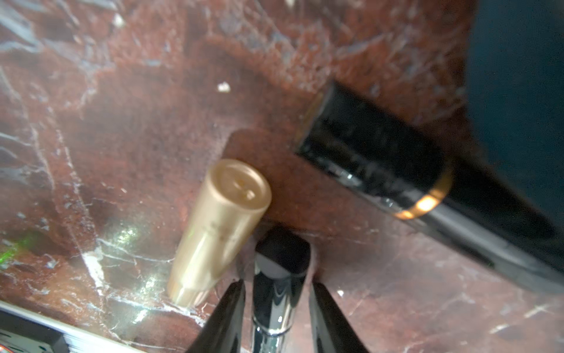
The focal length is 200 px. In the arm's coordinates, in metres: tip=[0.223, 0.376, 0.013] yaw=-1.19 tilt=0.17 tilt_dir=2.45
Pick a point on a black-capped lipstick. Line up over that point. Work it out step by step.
Black-capped lipstick: at (282, 259)
Spot straight below the gripper: (277, 289)
Gap right in the image ≈ 0.002 m
Gap up in the image ≈ 0.032 m
Image right, in the arm's axes = (cos(yaw), sin(yaw)) = (cos(-1.19), sin(-1.19)) = (0.372, -0.928)
Image up, in the arm's axes = (-sin(yaw), cos(yaw)) = (0.928, 0.372)
Move = gap right * image right + gap up * image up = 0.002 * (0.372, -0.928) + 0.032 * (0.928, 0.372) = (0.030, 0.010) m
Target = tip + move = (0.223, 0.376) + (0.030, 0.010) = (0.253, 0.386) m
Distance to move = sqrt(0.030^2 + 0.010^2) = 0.032 m
Lined up to begin with (within 0.02 m)? 0.032 >= 0.02, so no
